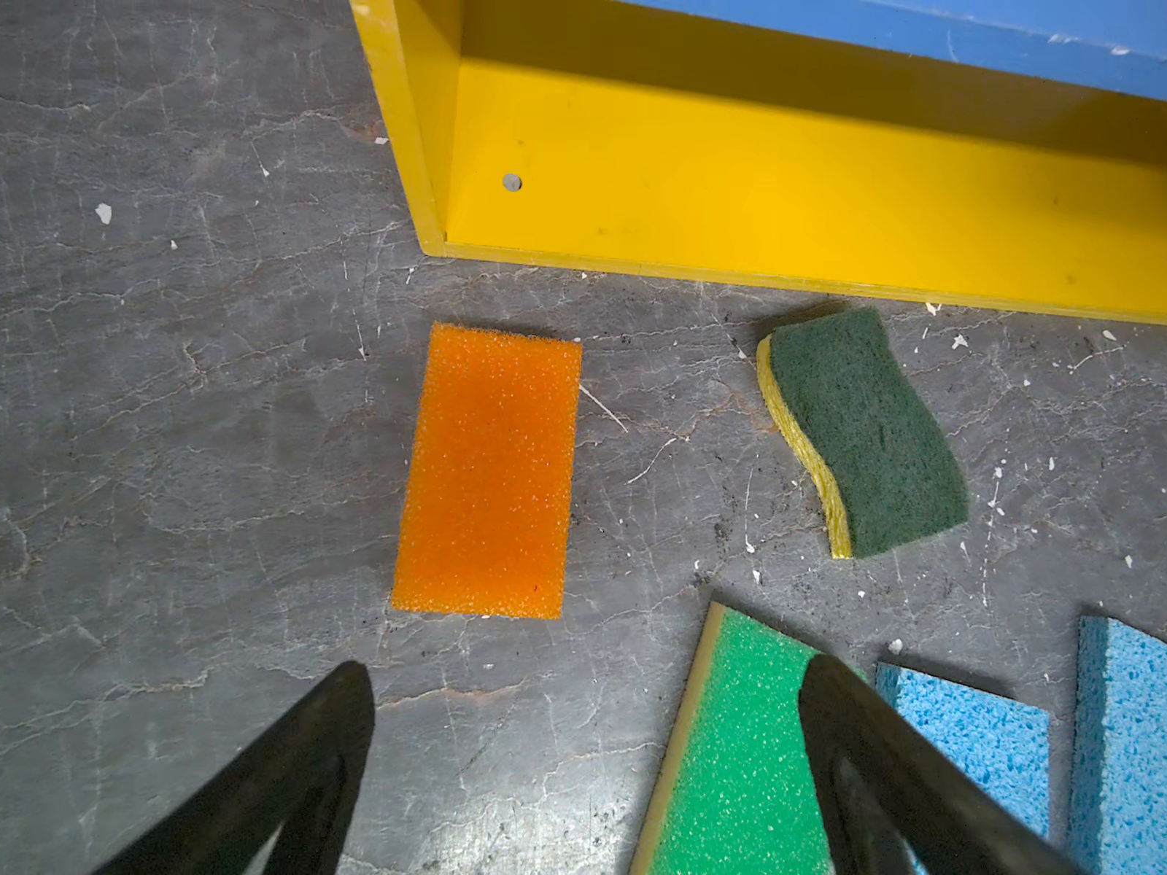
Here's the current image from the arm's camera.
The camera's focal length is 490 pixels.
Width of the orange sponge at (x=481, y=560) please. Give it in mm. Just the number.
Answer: 67
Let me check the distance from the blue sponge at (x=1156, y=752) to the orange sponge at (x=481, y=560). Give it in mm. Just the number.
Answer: 325
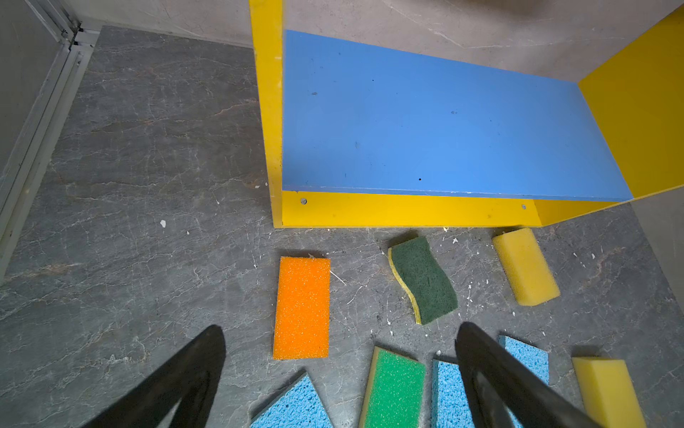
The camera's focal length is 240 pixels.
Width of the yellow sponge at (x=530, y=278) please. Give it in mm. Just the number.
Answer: 70
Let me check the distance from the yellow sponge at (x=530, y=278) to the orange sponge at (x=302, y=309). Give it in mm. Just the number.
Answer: 373
